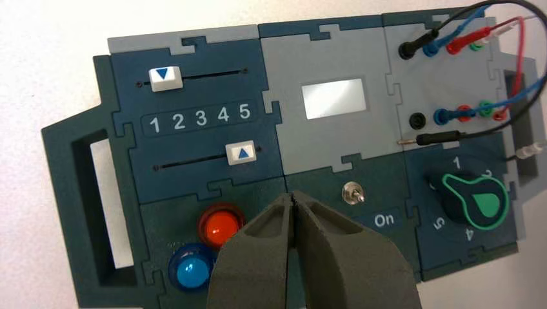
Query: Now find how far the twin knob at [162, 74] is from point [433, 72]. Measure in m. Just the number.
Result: 0.204
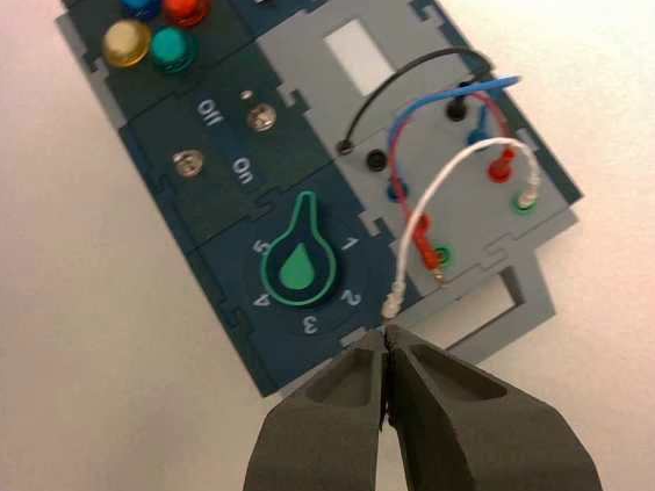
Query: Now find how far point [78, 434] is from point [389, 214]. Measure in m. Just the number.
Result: 0.302
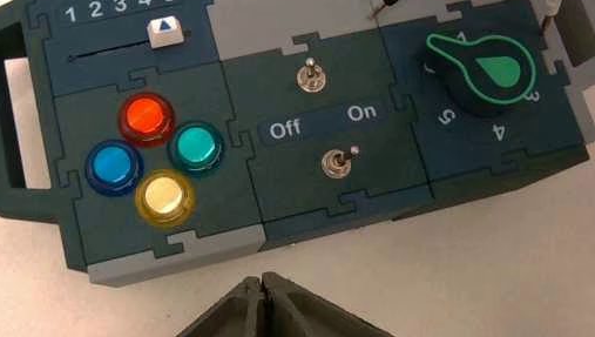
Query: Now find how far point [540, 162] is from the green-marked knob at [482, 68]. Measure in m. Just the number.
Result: 0.066
